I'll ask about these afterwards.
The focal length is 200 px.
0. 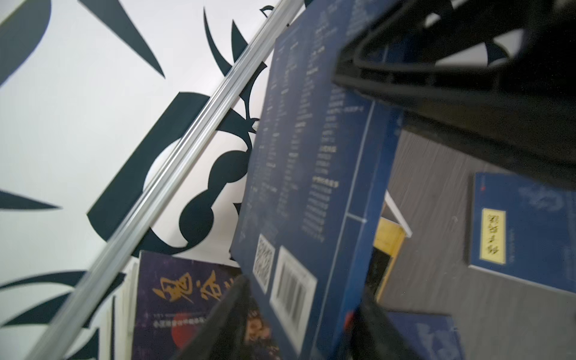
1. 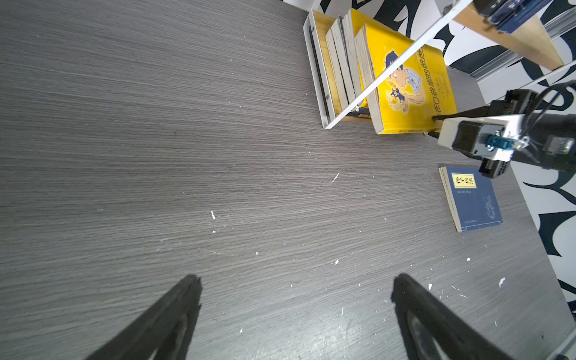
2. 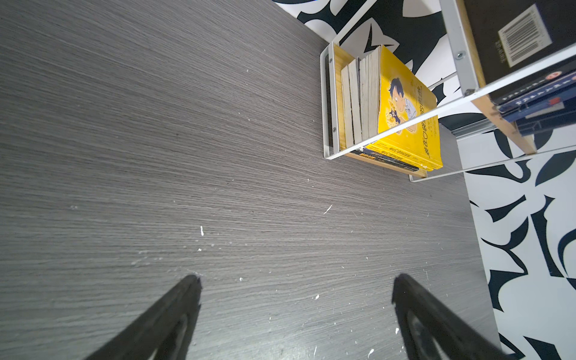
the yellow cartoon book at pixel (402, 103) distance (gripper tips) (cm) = 34.5
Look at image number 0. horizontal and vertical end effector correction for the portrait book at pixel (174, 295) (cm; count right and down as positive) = [-12.8, 12.0]
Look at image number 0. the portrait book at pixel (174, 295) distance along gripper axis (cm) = 7.8
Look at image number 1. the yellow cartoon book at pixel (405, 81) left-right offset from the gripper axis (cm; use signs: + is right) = 17.6
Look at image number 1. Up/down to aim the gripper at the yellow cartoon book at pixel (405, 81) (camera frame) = up
